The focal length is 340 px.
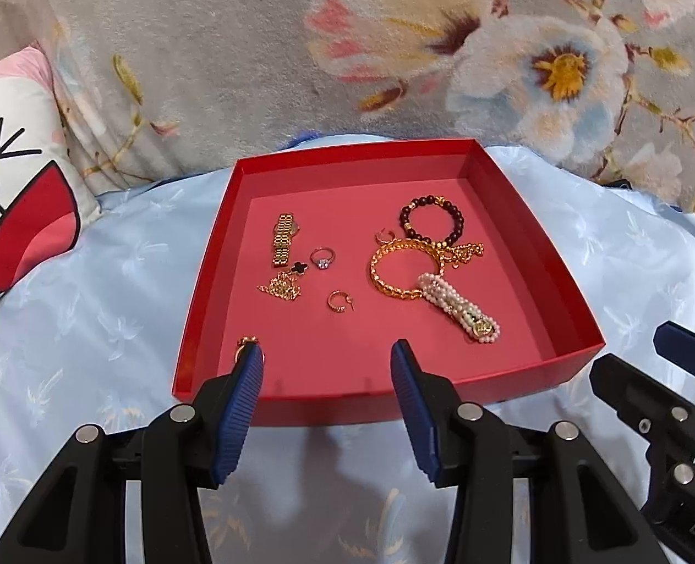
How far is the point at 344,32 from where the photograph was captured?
0.819ft

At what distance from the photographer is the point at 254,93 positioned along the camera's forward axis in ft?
1.01

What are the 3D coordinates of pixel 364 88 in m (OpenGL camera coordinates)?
(0.019, 0.193, -0.300)

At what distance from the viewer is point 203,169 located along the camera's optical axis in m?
0.38

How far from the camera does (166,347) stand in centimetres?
22.0

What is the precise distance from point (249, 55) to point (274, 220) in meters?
0.17

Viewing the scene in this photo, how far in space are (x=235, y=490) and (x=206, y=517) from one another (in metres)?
0.02

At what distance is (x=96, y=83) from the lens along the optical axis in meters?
0.28

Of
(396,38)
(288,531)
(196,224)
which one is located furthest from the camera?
(196,224)

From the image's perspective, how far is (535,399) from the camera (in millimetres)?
190

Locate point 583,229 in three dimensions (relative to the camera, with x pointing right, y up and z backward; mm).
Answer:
(233, 47, -270)

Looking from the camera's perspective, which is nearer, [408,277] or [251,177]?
[408,277]

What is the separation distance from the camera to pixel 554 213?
28.0 centimetres

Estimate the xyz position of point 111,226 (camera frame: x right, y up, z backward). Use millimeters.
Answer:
(-266, 60, -312)

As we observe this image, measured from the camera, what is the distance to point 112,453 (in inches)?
2.46

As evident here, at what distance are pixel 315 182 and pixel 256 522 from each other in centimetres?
29.7

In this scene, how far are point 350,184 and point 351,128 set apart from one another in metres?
0.07

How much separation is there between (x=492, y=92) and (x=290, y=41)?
0.21 meters

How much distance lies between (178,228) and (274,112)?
0.532 ft

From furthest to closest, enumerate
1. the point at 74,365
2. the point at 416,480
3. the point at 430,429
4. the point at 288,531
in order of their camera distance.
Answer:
the point at 74,365 → the point at 416,480 → the point at 288,531 → the point at 430,429

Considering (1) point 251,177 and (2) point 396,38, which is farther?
(1) point 251,177

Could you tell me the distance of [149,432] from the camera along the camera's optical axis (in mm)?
65
